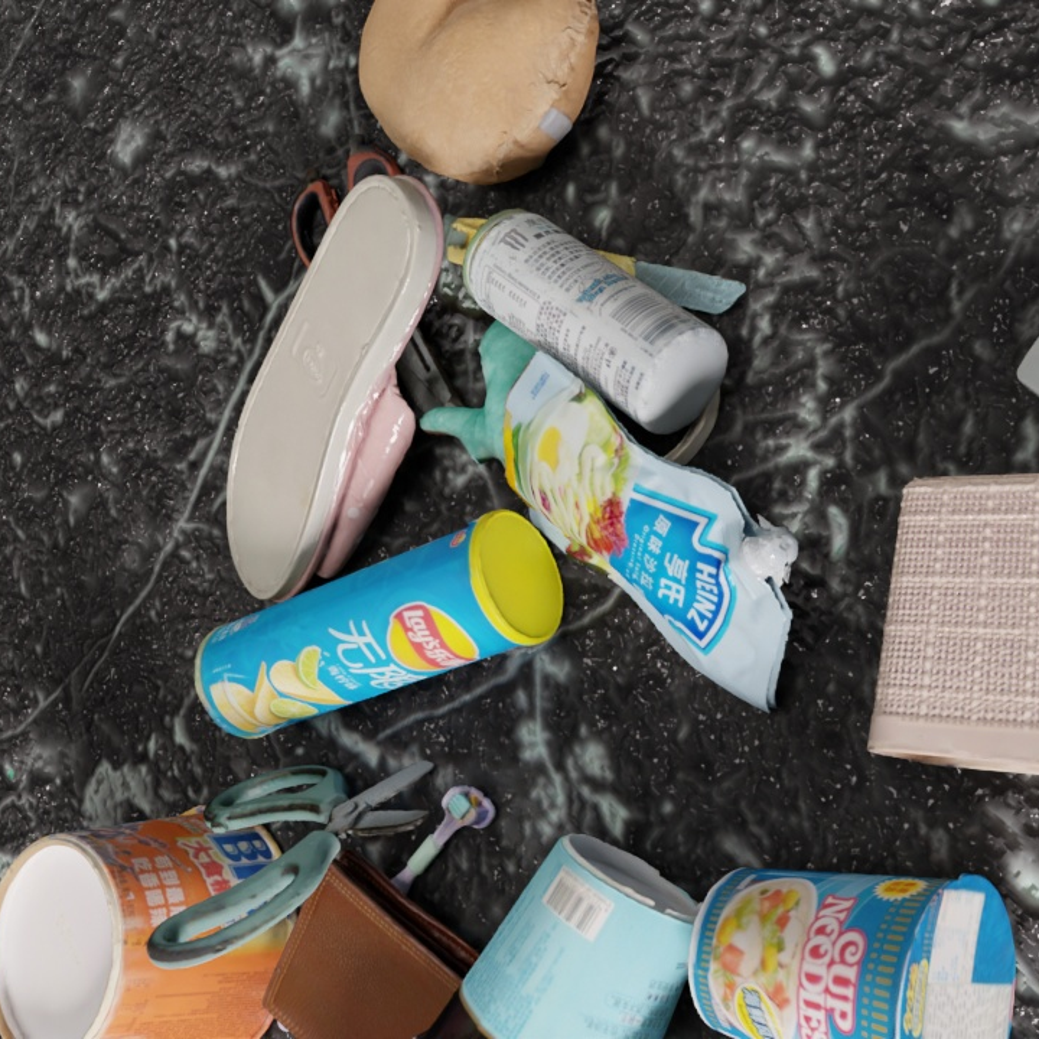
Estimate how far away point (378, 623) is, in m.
0.685
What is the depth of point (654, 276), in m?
0.716
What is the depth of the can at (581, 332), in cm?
66.6
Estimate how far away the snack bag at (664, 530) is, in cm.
63.4
